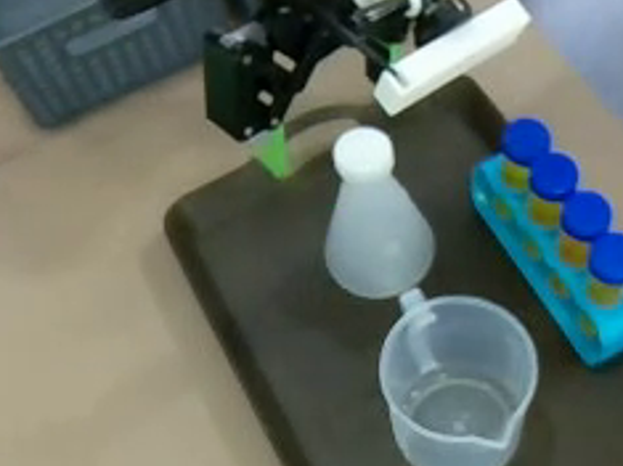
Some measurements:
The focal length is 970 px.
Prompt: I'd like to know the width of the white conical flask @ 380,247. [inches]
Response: 2.5 in

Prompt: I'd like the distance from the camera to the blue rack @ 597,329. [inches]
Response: 25.4 in

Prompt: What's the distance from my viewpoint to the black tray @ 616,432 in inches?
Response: 26.2 in

